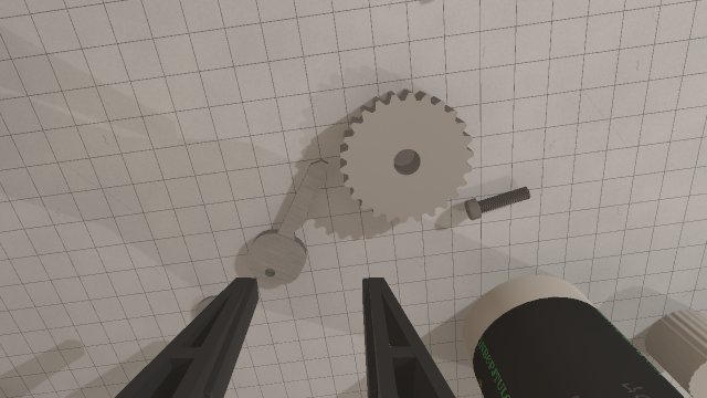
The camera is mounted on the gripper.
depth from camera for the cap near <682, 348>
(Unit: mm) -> approximately 155 mm
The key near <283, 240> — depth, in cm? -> approximately 14 cm
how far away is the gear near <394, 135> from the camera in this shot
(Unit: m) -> approximately 0.12 m
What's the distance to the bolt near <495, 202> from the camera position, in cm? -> approximately 14 cm
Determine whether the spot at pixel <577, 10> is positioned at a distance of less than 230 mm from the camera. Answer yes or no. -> yes
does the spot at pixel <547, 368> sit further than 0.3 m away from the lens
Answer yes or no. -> no
